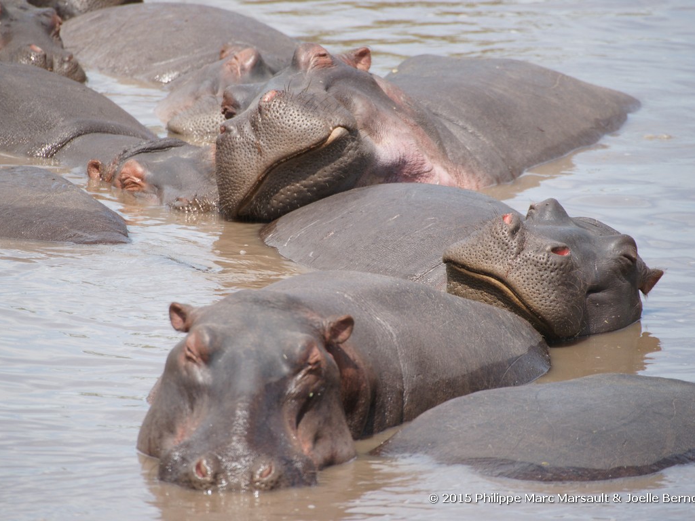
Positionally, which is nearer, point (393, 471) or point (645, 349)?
point (393, 471)

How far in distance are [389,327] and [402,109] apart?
630 centimetres

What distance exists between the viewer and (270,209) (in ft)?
50.1

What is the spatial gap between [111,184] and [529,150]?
131 inches

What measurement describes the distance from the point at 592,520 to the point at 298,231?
7098 millimetres

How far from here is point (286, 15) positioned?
3318cm

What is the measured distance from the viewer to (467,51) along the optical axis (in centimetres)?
2840

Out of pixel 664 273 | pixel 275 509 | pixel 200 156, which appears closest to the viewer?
pixel 275 509

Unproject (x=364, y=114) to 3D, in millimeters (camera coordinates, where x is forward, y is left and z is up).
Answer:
(14954, -103, 902)

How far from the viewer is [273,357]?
7.87m

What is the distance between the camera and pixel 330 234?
14.0 meters

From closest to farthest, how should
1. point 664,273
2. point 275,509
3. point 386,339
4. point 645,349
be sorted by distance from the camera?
1. point 275,509
2. point 386,339
3. point 645,349
4. point 664,273

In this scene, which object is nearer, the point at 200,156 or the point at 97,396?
the point at 97,396

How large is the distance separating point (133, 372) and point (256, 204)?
17.4 feet

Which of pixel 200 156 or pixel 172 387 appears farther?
pixel 200 156

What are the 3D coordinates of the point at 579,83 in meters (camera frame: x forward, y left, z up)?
(21.46, -2.06, 1.56)

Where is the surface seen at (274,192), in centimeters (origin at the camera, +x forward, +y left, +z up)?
(1502, 45, 42)

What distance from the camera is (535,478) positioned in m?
8.07

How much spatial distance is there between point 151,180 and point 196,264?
3.09 metres

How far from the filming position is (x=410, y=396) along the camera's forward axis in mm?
9447

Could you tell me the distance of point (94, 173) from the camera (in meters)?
17.5

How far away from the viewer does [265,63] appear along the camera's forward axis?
21.3 meters

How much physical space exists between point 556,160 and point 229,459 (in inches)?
470
